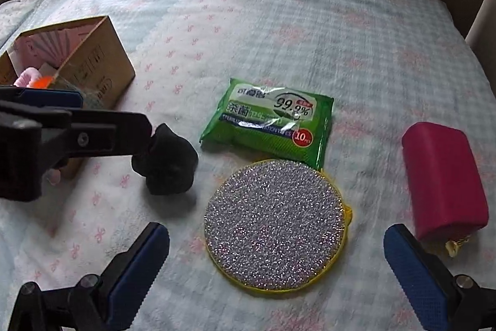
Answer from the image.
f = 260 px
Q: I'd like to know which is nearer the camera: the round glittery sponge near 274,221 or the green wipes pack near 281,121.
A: The round glittery sponge.
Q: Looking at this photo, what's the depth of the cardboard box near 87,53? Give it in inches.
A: Approx. 8.1 in.
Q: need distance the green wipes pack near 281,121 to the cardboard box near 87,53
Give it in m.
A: Approx. 0.224 m.
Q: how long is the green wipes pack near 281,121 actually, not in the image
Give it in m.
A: Approx. 0.105 m.
